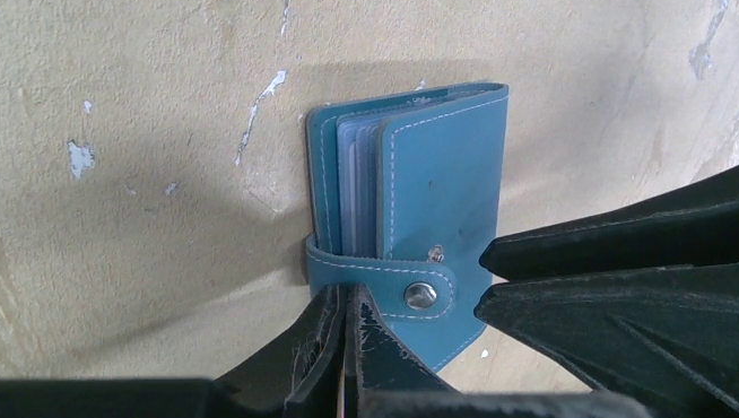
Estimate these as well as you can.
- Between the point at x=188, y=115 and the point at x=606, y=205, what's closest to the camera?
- the point at x=188, y=115
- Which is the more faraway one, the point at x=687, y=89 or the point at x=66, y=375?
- the point at x=687, y=89
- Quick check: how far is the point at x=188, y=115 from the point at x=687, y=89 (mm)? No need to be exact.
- 306 millimeters
